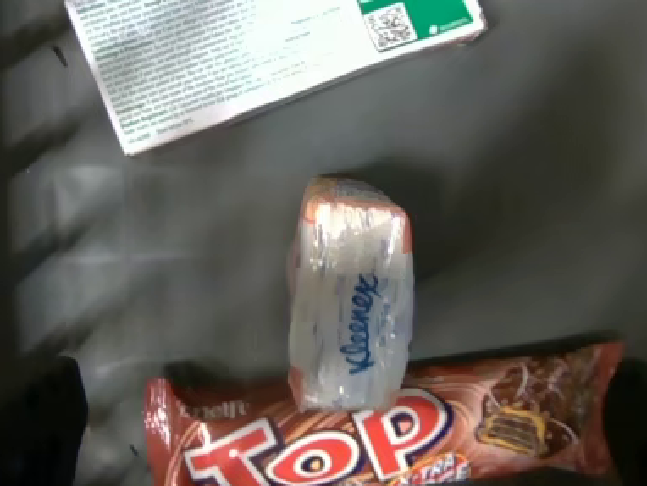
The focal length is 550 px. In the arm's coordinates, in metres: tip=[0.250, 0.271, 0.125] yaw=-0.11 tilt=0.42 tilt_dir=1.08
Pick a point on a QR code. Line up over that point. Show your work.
QR code: at (388, 22)
Where the gripper would land: (303, 300)
Offset right in the picture ≈ 0.029 m
Offset up in the picture ≈ 0.083 m
Picture right, in the arm's axes = (cos(yaw), sin(yaw)) = (cos(-0.11), sin(-0.11)) = (0.994, -0.110)
Picture up, in the arm's axes = (-sin(yaw), cos(yaw)) = (0.110, 0.994)
Move = offset right * picture right + offset up * picture up = 0.029 * (0.994, -0.110) + 0.083 * (0.110, 0.994) = (0.038, 0.079) m
Target = tip + move = (0.250, 0.271) + (0.038, 0.079) = (0.288, 0.350) m
Length of the move = sqrt(0.038^2 + 0.079^2) = 0.088 m
Already lined up (within 0.02 m)? 0.088 >= 0.02, so no
